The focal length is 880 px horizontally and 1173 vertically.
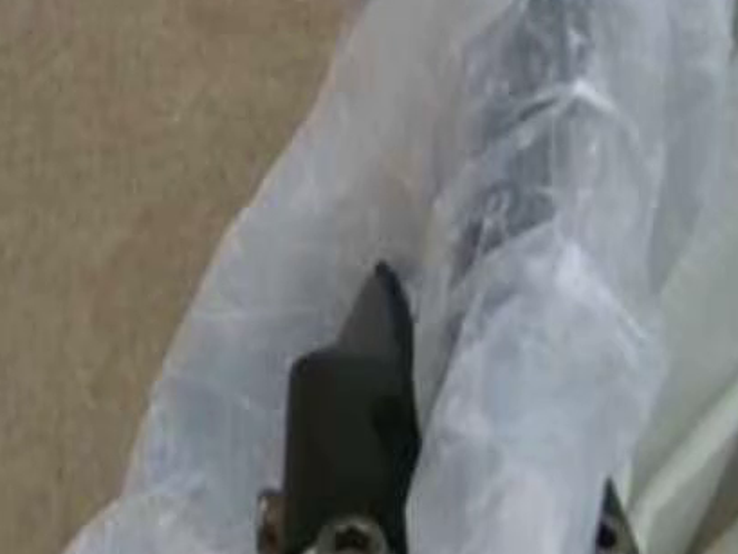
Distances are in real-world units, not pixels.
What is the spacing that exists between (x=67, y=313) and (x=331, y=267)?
11.80 inches

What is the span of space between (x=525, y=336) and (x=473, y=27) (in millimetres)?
36

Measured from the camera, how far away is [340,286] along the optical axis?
0.485 feet

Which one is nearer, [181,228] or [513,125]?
[513,125]

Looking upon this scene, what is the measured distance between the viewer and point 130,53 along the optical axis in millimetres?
455

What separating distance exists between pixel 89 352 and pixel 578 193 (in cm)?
34.4

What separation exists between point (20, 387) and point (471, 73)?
338 mm

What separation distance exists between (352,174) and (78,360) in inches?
11.66

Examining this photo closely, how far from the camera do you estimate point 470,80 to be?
0.392 ft

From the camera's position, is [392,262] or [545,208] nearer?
[545,208]

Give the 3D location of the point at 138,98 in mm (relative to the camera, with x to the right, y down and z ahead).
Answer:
(-119, -69, 449)

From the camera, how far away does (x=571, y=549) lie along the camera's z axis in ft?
0.32

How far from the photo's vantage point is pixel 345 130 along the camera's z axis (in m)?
0.15

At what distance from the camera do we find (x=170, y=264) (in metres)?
0.43

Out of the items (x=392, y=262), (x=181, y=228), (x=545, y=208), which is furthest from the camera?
(x=181, y=228)

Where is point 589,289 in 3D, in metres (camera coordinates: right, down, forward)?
(0.026, 0.001, 0.107)

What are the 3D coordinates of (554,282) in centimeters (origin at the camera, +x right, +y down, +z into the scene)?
(2.2, 0.1, 10.6)

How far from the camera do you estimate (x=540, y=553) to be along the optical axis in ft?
0.32

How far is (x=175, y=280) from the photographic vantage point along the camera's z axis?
0.43 meters

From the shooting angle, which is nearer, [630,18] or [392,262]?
[630,18]

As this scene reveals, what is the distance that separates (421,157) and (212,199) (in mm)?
320

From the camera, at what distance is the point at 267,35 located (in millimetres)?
477

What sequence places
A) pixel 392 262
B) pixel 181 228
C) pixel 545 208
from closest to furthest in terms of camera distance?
pixel 545 208 < pixel 392 262 < pixel 181 228
